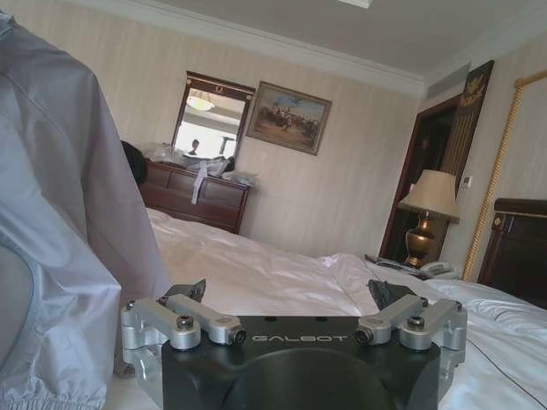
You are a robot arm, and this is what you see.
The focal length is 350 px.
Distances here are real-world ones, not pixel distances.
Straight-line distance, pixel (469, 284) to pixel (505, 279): 29.7 centimetres.
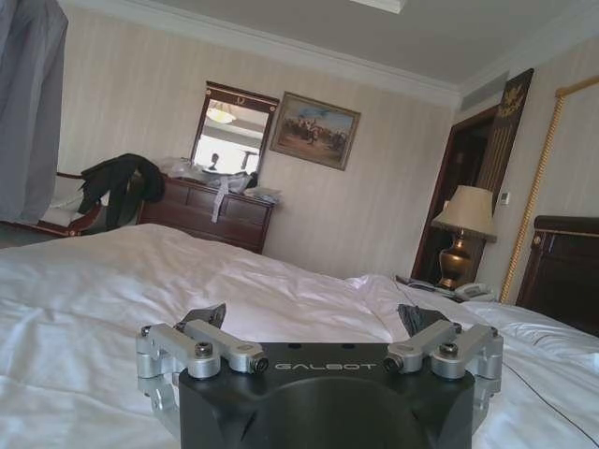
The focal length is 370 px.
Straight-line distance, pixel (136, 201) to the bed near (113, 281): 261.1 centimetres.
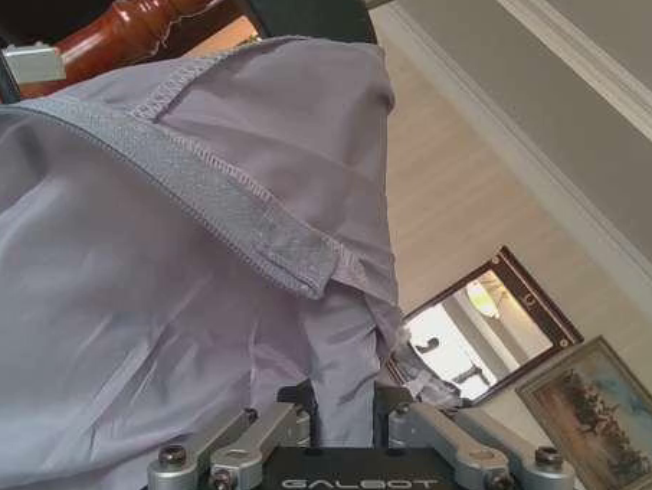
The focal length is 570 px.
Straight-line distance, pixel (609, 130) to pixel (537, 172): 86.4 centimetres.
